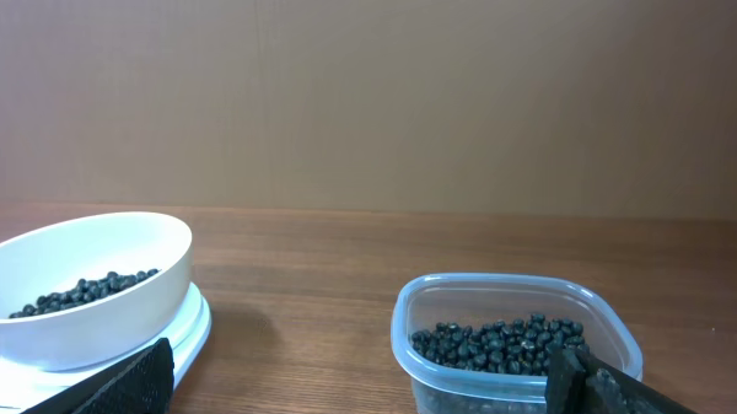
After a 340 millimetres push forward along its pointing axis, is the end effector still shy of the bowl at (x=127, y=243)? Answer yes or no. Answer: no
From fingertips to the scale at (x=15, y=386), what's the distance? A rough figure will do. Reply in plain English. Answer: The distance separating the scale from the fingertips is 343 millimetres.
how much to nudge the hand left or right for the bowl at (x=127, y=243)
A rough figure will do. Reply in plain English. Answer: In the left-right direction, the bowl at (x=127, y=243) is displaced from the claw by 238 millimetres left.
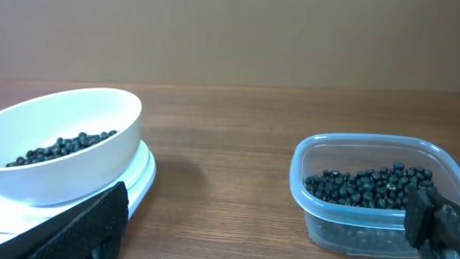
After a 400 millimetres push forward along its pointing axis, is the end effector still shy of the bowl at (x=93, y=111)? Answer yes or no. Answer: no
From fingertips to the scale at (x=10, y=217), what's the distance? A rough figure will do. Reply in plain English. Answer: The distance separating the scale from the fingertips is 343 millimetres.
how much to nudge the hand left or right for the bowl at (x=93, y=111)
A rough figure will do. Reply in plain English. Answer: In the left-right direction, the bowl at (x=93, y=111) is displaced from the claw by 238 millimetres left.
